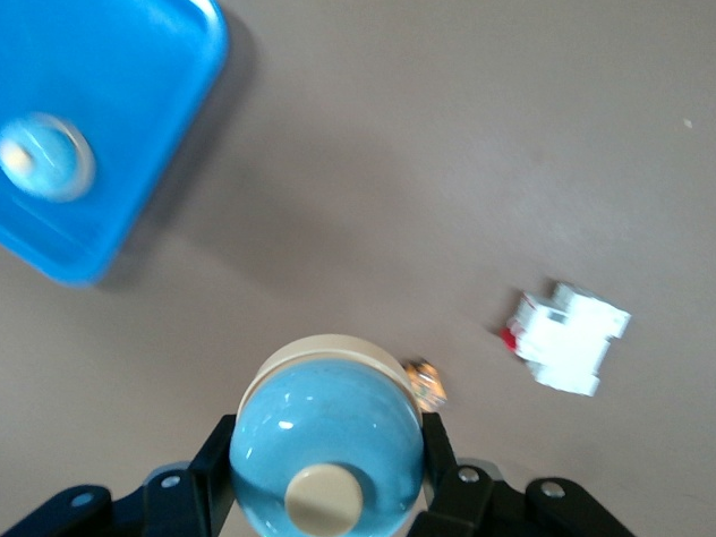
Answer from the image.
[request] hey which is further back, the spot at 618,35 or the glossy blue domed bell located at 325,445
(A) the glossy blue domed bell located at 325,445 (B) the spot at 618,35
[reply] B
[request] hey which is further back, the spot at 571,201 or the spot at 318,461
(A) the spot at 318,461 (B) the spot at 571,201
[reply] B
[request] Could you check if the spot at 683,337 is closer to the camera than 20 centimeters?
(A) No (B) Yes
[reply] A
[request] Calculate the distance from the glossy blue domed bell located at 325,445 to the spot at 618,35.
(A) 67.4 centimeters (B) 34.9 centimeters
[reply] B
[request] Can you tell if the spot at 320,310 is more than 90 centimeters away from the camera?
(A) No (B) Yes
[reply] A
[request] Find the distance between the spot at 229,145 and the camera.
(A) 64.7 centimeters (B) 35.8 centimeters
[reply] B
